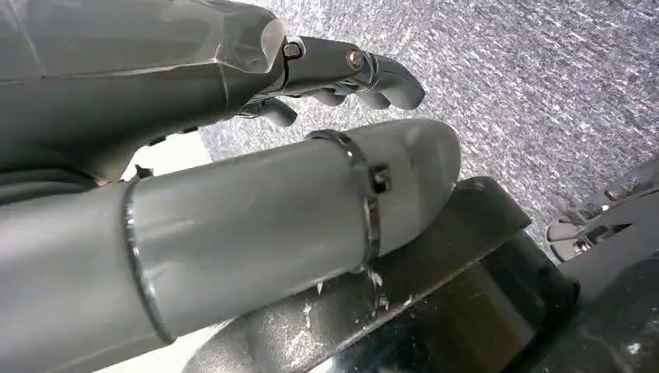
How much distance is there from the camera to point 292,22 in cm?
53.6

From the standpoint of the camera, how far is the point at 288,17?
0.539 metres

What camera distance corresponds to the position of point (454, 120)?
0.412m
